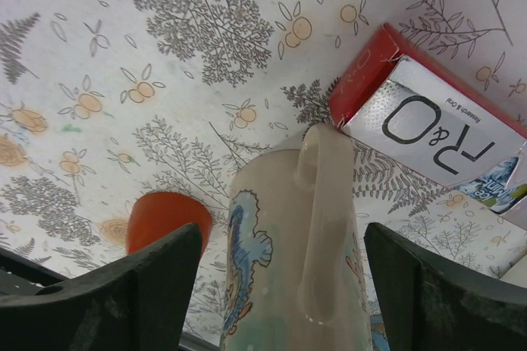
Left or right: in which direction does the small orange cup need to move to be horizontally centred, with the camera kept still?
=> right
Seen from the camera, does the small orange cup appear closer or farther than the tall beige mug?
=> farther
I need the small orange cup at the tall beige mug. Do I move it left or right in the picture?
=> right
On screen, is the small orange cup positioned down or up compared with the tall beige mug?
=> up
